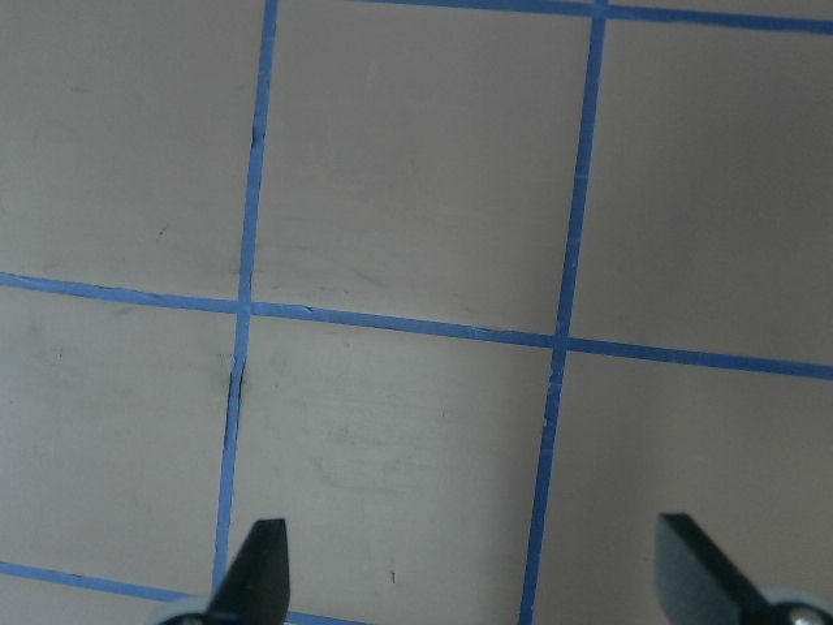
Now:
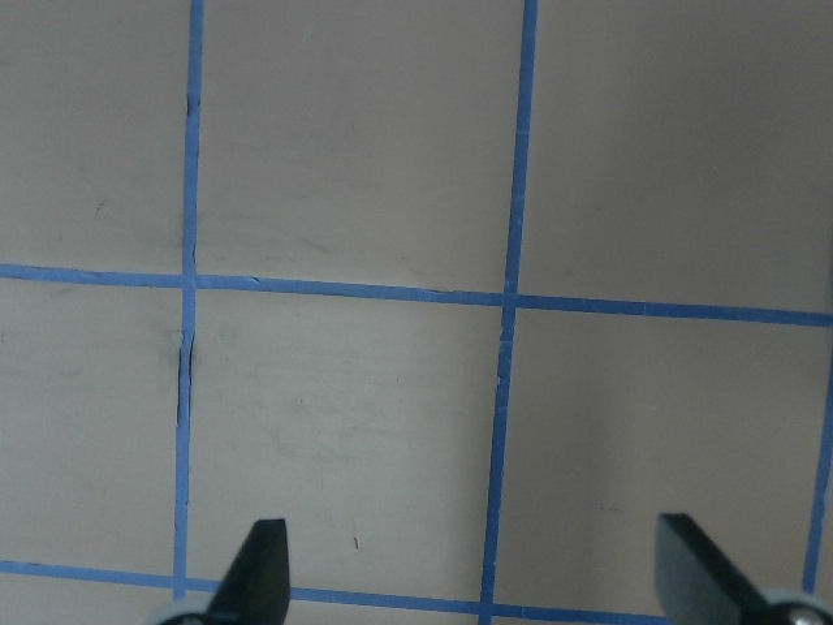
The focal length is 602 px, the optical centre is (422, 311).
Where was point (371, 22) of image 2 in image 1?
[436, 63]
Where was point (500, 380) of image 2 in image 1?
[547, 423]
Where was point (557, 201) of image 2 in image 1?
[613, 246]
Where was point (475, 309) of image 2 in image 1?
[525, 349]
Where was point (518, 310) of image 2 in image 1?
[569, 353]
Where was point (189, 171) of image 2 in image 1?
[250, 200]
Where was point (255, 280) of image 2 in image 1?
[308, 310]
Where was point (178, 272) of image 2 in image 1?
[234, 298]
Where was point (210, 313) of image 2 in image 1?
[262, 339]
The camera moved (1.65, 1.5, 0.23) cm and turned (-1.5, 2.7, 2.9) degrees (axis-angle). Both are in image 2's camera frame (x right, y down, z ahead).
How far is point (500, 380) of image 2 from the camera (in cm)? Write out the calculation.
Same point in image 1: (547, 423)
Lens distortion: small
Without the rotation = (547, 423) rotated by (1.5, -2.7, -2.9) degrees = (522, 400)
Shift in x = 522 − 500 = 22 px
Pixels from centre = 522 − 422 = 100 px
Depth = (focal length × move right − pixels from centre × move ahead) / shift = (602 × 1.65 − 100 × 0.23) / 22 = (993.3 − 23) / 22 = 970.3 / 22 = 44.1 cm
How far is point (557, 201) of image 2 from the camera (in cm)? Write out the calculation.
Same point in image 1: (613, 246)
Lens distortion: small
Without the rotation = (613, 246) rotated by (1.5, -2.7, -2.9) degrees = (579, 222)
Shift in x = 579 − 557 = 22 px
Pixels from centre = 579 − 422 = 157 px
Depth = (focal length × move right − pixels from centre × move ahead) / shift = (602 × 1.65 − 157 × 0.23) / 22 = (993.3 − 36.11) / 22 = 957.19 / 22 = 43.5 cm
